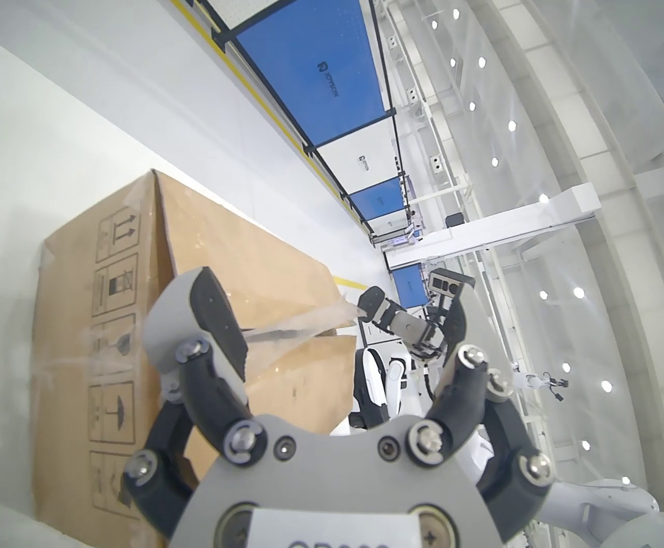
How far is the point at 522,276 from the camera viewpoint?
5.465m

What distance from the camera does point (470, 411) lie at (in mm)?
68

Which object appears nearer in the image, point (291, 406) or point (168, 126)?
point (291, 406)

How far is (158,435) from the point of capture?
2.84 inches

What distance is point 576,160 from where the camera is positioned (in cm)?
385.3

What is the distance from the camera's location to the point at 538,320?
17.154ft

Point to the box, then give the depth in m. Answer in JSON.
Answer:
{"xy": [102, 291], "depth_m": 0.158}

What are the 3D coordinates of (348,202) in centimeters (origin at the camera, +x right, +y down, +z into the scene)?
(20.0, -119.3, 409.1)

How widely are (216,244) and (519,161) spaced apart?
6503 mm

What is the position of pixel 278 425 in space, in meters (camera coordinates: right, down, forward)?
(-0.015, 0.040, 0.064)

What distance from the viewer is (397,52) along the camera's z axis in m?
4.759

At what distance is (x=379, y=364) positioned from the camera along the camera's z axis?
228.3cm

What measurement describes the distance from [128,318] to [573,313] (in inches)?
253.90

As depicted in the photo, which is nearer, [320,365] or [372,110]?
[320,365]

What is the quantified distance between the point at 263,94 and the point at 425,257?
14.111 feet

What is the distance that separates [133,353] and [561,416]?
7.266m

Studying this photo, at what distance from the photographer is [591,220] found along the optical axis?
3.991 m

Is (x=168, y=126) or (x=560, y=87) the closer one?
(x=168, y=126)
